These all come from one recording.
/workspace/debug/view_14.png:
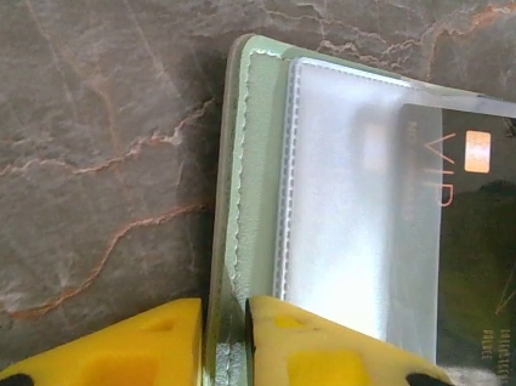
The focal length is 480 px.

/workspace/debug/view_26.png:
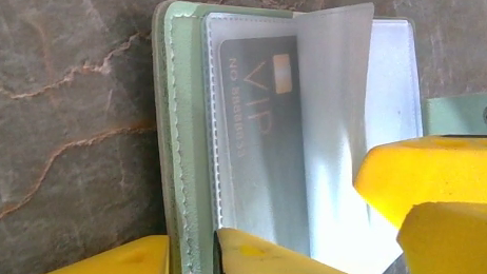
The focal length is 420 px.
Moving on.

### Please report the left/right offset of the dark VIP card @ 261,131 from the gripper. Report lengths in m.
0.018 right

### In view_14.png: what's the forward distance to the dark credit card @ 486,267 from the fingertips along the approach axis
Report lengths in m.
0.031

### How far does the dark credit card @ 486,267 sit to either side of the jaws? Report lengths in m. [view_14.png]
0.068 right

